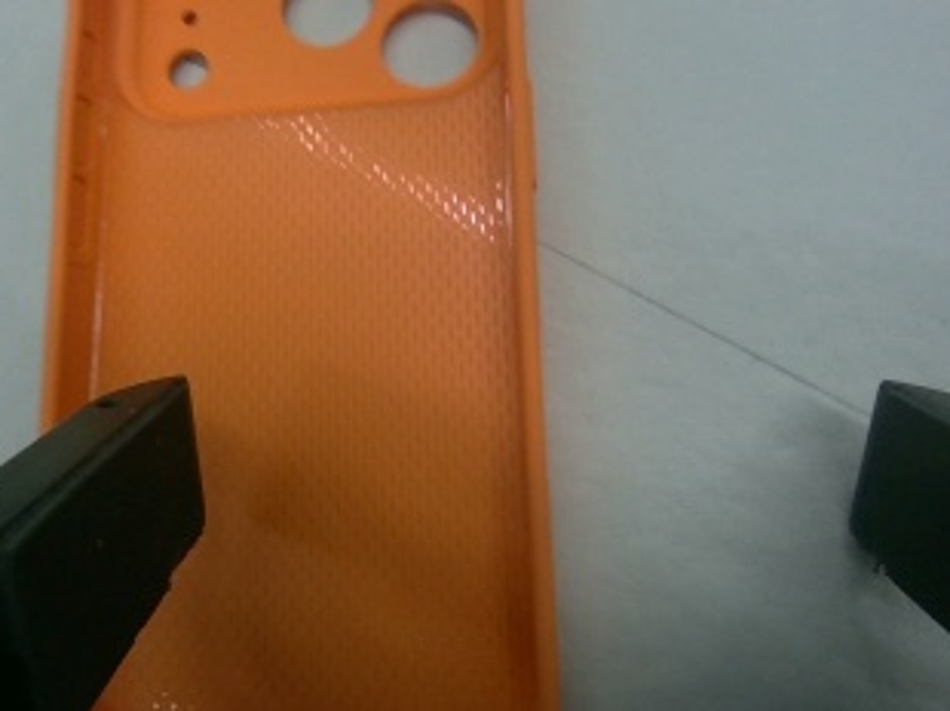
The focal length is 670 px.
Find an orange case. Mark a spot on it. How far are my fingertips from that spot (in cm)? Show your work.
Where the fingertips would meet: at (514, 406), depth: about 11.2 cm
Orange case: at (292, 252), depth: about 11.2 cm
Forward = object depth - fingertip depth = 11.2 - 11.2 = 0.0 cm
Right of the fingertips: about -3.7 cm
Down from the fingertips: about -2.6 cm
Total distance = sqrt(forward^2 + right^2 + down^2) = sqrt(0.0^2 + (-3.7)^2 + (-2.6)^2) = 4.5 cm
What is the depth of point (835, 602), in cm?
9.5
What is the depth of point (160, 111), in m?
0.12
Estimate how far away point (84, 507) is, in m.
0.07
